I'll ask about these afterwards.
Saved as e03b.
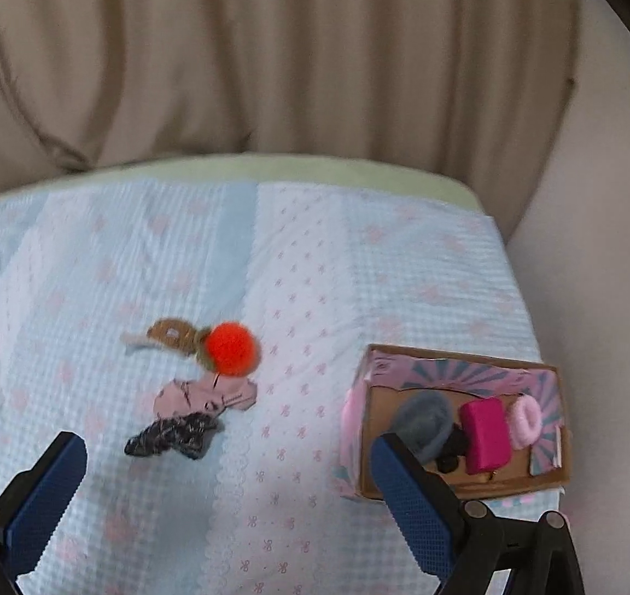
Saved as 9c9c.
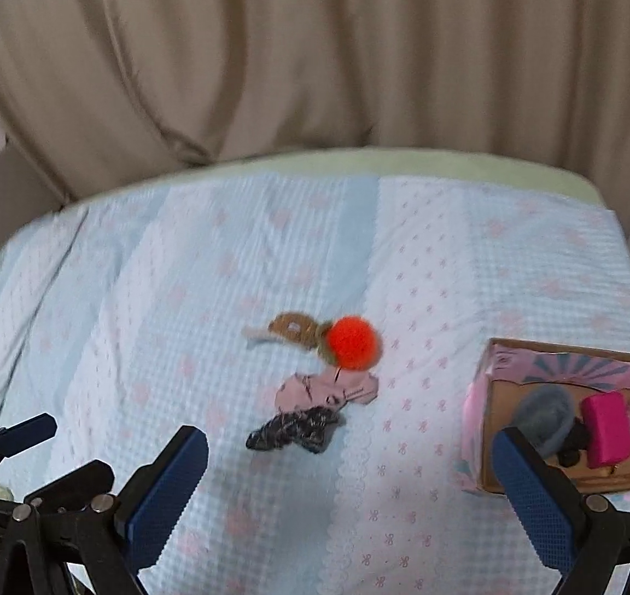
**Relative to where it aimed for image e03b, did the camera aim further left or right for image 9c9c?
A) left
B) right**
A

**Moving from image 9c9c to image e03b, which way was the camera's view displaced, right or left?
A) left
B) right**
B

